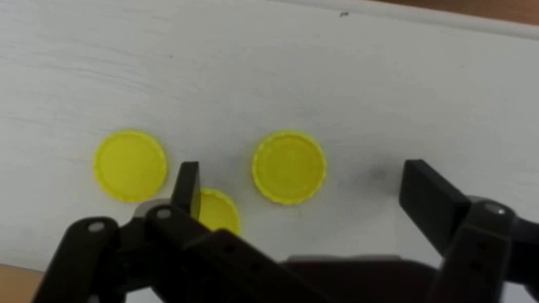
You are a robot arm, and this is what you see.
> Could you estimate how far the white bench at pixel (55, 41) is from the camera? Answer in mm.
160 mm
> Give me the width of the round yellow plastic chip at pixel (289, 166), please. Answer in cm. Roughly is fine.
3 cm
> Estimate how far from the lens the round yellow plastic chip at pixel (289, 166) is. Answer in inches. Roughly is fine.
6 in
